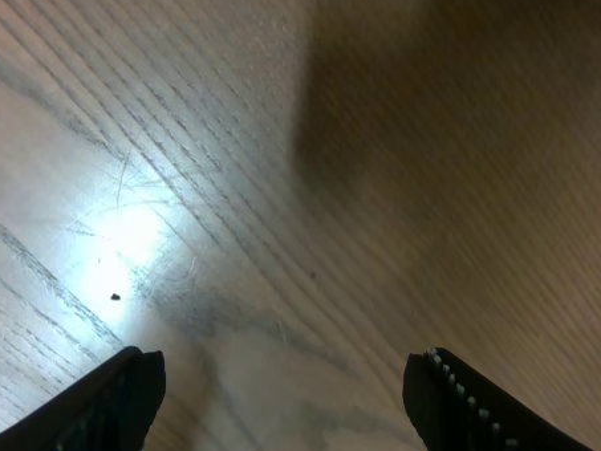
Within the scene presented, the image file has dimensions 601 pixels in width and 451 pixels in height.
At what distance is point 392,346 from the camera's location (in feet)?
0.709

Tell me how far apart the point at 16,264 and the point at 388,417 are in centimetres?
19.9

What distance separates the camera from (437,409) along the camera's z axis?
0.289 feet

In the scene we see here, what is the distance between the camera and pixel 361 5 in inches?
6.50

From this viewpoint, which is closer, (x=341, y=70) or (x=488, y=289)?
(x=341, y=70)

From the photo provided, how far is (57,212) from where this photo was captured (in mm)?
185

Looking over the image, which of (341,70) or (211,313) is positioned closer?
(341,70)

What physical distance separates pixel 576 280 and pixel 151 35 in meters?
0.219

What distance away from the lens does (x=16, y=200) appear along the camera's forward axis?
0.597 ft

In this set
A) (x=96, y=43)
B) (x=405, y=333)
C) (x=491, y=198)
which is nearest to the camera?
(x=96, y=43)

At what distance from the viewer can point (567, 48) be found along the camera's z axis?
174 mm

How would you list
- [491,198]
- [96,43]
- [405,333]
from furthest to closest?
1. [405,333]
2. [491,198]
3. [96,43]

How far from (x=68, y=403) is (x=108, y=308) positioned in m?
0.146

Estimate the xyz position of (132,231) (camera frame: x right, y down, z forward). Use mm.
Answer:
(-75, 3, 190)

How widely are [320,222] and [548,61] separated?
113 mm

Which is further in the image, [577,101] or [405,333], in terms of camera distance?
[405,333]

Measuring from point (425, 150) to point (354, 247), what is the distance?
52 mm

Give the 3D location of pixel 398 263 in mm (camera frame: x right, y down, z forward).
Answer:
(45, 17, 201)

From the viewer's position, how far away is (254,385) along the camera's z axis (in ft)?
0.721

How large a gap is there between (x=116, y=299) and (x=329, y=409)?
0.401ft

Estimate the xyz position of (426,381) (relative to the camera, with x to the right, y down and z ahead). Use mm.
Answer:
(27, 34, 94)

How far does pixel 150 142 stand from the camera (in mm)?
178

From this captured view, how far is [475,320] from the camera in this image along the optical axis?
0.213 meters
